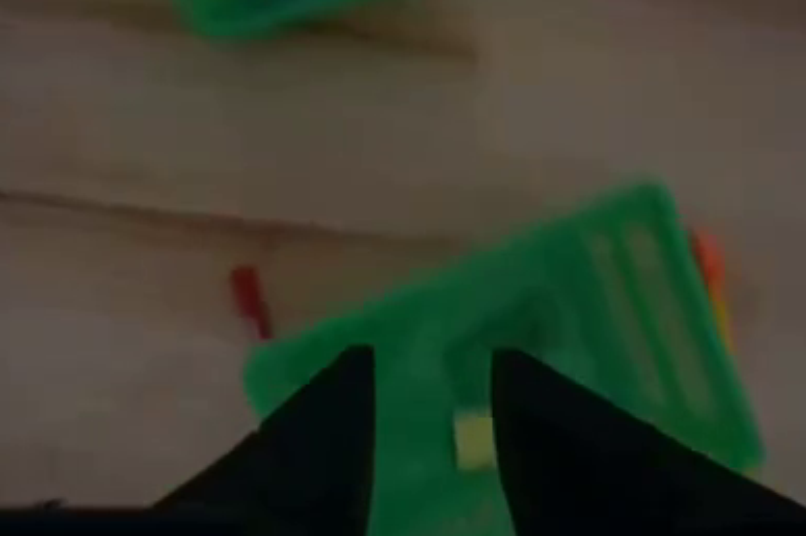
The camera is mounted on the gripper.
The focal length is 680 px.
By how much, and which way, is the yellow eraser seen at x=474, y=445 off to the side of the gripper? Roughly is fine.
0.03m to the right, more or less.
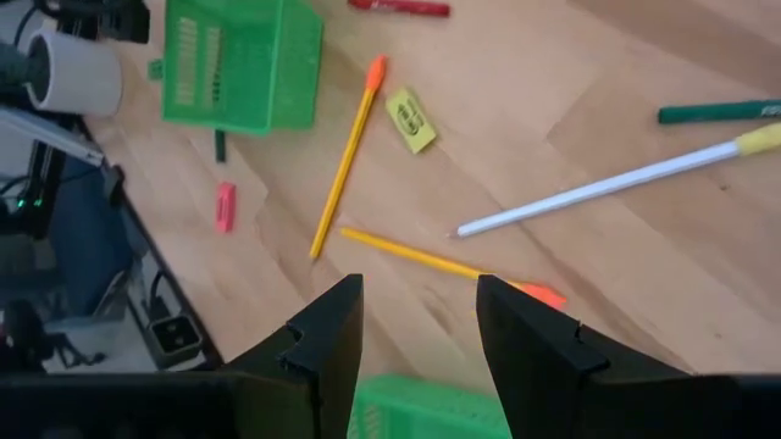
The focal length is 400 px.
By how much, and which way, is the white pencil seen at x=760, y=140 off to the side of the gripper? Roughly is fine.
0.16m to the right, more or less.
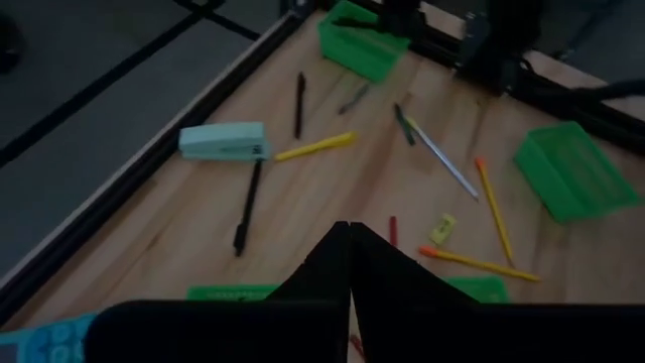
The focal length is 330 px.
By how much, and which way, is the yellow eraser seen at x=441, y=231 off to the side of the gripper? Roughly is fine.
0.15m to the right, more or less.
